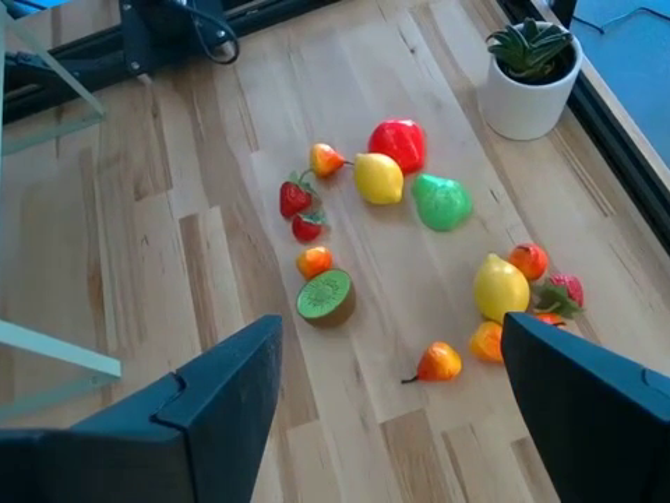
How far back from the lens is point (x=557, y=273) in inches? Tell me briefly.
Approximately 14.7 inches.
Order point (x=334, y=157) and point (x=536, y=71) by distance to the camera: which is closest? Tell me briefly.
Point (x=536, y=71) is closer.
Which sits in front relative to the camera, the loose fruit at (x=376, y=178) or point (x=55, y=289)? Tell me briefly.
Pretty sure it's the loose fruit at (x=376, y=178).
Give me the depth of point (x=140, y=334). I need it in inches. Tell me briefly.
16.9 inches or so.
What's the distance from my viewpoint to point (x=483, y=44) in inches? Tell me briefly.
Estimated at 18.9 inches.
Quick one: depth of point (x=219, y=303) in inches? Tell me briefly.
Looks like 16.7 inches.
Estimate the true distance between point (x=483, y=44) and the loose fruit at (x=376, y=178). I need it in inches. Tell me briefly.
About 8.5 inches.
